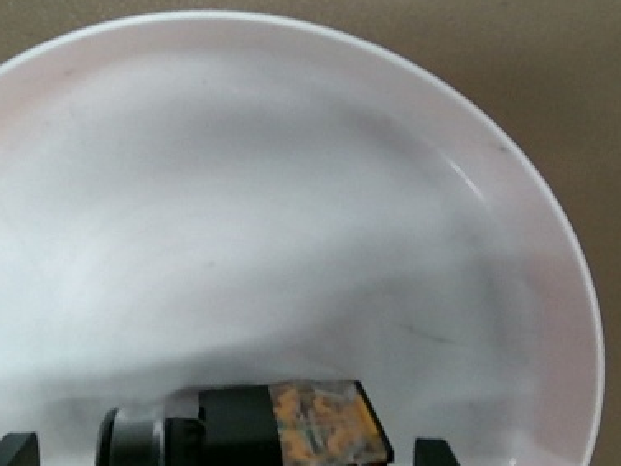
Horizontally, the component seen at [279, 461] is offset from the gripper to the right.
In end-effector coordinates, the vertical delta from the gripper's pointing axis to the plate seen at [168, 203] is 0.064m up.
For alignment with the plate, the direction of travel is left.
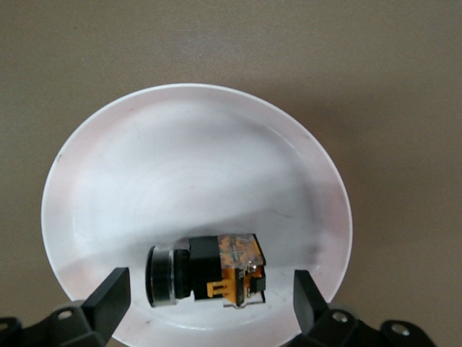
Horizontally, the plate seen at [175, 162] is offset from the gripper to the left.
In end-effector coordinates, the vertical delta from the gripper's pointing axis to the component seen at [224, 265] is 0.011m up.
